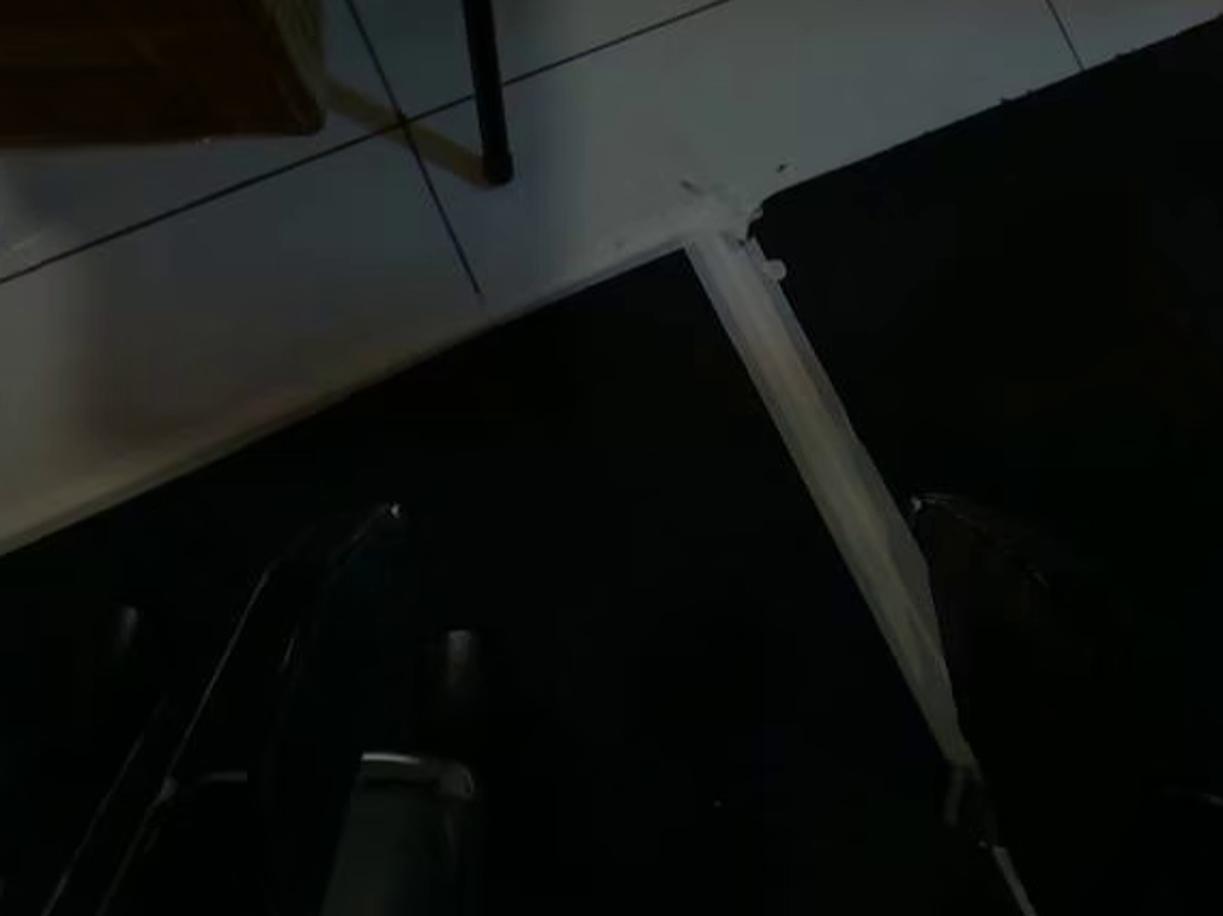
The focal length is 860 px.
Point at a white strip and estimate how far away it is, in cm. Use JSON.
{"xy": [845, 489], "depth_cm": 73.3}
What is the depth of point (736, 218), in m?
0.760
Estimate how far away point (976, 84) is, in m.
0.801
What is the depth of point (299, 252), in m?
0.729
